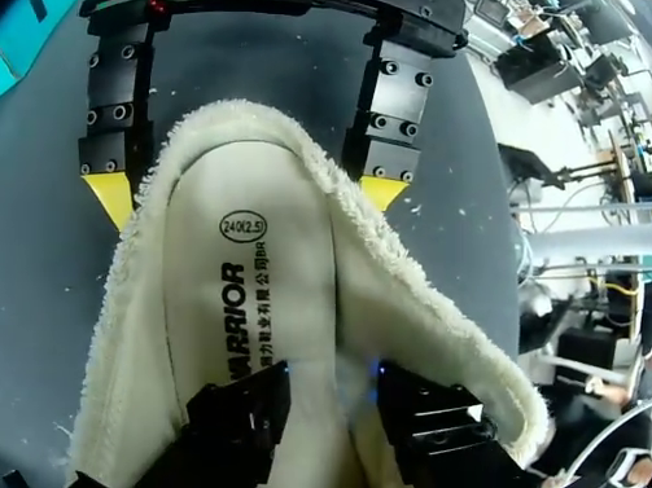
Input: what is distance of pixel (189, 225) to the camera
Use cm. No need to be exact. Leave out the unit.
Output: 10
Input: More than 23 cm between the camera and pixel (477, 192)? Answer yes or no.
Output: no
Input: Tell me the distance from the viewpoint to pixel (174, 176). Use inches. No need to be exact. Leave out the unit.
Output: 4
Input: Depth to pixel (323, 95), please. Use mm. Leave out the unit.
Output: 142
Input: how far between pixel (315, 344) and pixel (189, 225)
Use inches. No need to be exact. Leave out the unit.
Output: 3
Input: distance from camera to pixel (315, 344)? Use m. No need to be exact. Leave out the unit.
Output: 0.10
